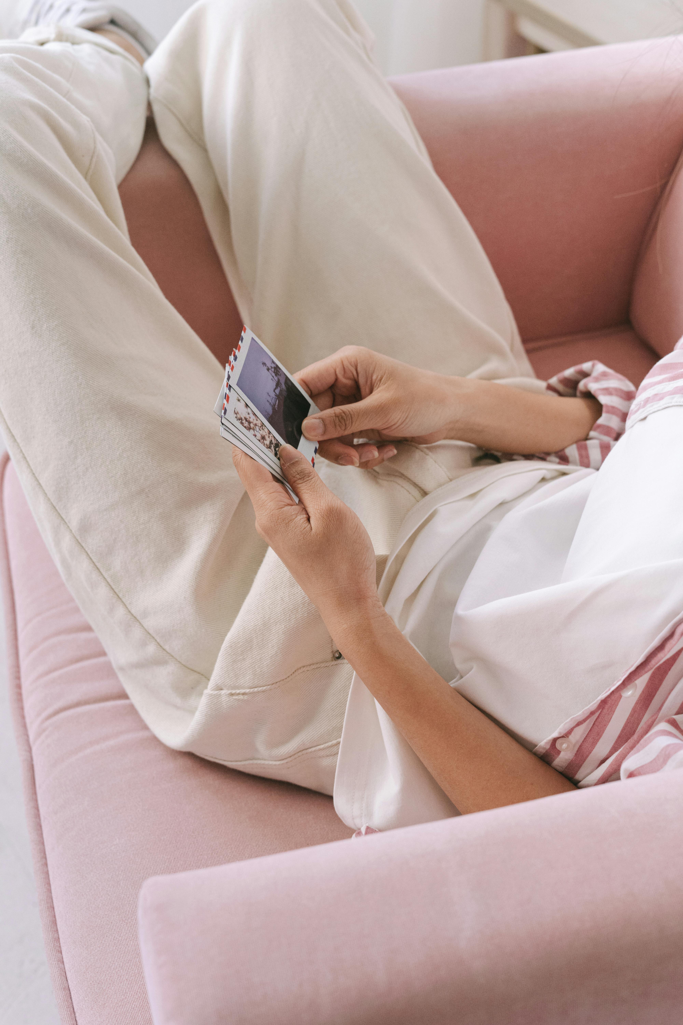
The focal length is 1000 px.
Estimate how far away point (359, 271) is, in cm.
74.0
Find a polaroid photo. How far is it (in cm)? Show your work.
Position in the image: (271, 393)
Endpoints: (239, 343), (314, 464)
Size in the image = sqrt((314 - 239)^2 + (464 - 343)^2) = 142 px
Actual size: about 8.2 cm
Depth = focal length * actual size / size in the image = 1000 * 8.2 / 142 = 57.7 cm
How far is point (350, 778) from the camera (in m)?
0.583
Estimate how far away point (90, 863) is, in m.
0.597
